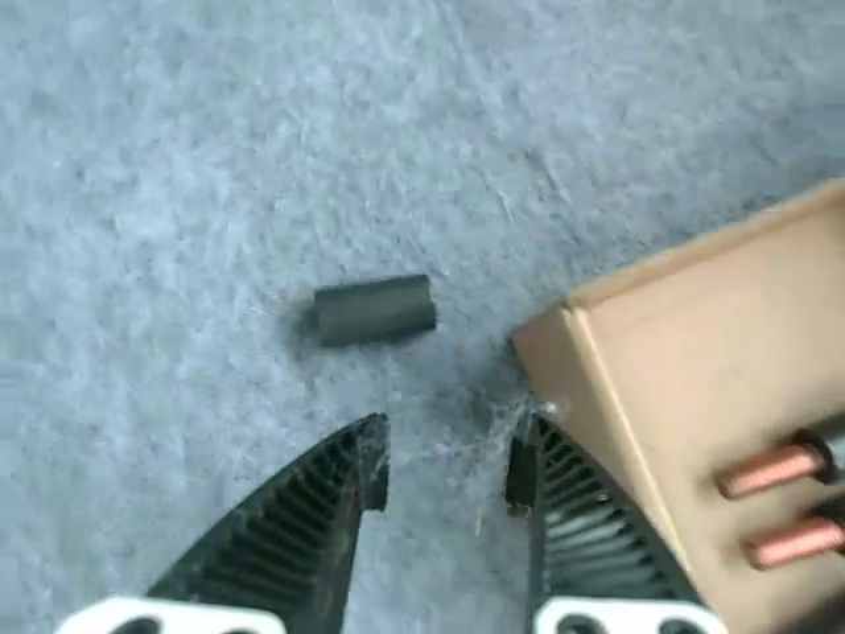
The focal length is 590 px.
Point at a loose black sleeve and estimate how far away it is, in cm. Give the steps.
Pixel: (375, 308)
Edge pixels: (302, 322), (433, 304)
Apparent span = sqrt((433 - 302)^2 + (322 - 304)^2) = 132 px
True span: about 4.1 cm
Distance from the camera = focal length * true span / apparent span = 590 * 4.1 / 132 = 18.3 cm
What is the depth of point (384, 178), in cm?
19.1
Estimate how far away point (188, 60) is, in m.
0.190
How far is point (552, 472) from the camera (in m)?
0.107
